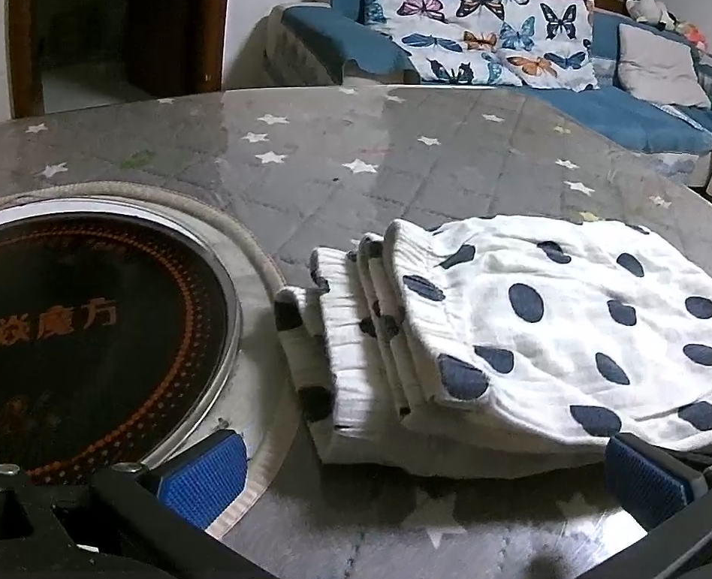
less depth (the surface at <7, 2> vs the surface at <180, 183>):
surface at <180, 183>
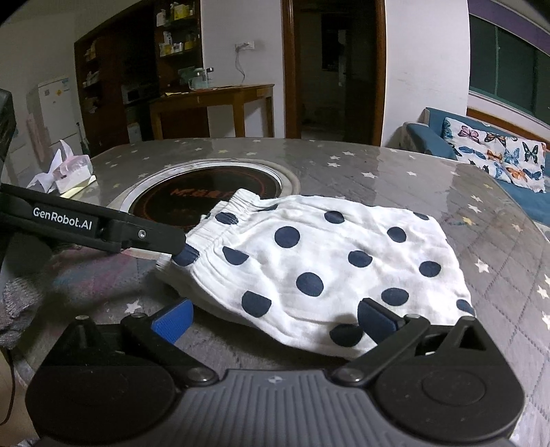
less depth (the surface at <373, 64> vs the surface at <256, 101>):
surface at <373, 64>
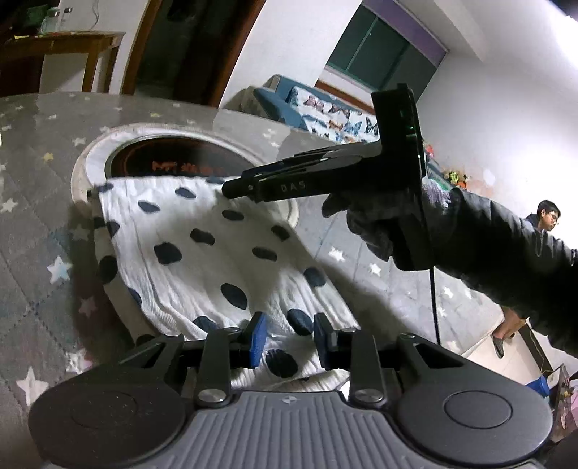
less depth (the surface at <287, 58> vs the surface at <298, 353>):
surface at <298, 353>
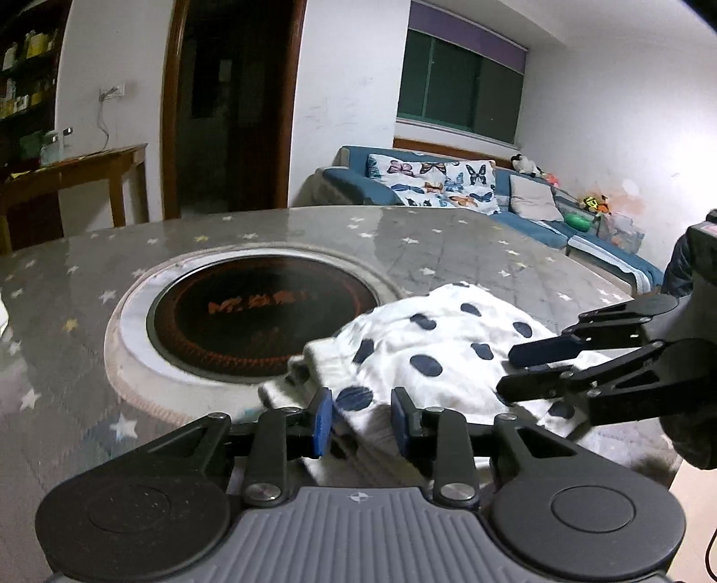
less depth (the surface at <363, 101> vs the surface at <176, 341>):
surface at <176, 341>
